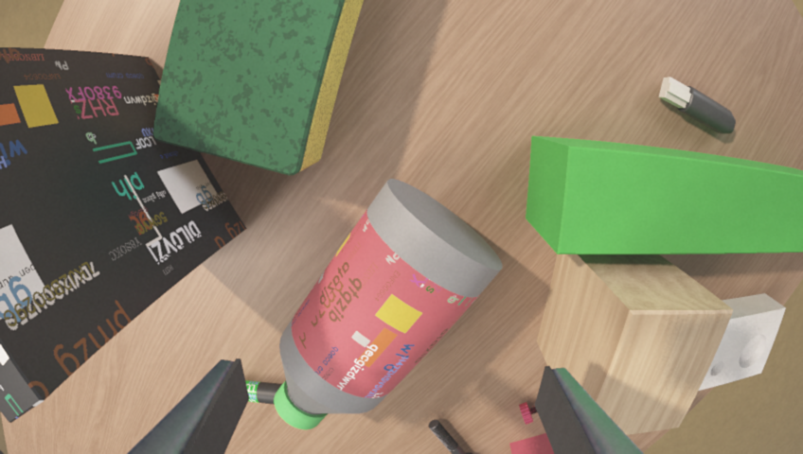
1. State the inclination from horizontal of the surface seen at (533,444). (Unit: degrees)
90°
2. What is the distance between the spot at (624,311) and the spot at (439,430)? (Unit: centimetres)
15.5cm
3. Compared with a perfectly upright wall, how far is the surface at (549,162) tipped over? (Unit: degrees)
0°
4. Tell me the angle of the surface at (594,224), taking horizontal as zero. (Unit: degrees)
0°
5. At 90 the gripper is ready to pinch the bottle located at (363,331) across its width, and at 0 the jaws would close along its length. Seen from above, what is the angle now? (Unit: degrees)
56°
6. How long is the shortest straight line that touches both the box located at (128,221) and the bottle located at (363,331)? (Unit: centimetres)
4.7cm
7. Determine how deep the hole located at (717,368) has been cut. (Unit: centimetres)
0.6cm
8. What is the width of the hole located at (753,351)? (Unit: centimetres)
2.8cm
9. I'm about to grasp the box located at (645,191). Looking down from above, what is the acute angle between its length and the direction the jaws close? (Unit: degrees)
1°
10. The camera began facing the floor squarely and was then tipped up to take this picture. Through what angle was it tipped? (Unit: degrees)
17°
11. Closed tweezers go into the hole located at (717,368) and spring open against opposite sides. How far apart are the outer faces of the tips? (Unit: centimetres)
1.2cm
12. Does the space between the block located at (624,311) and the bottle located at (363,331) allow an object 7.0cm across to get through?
no
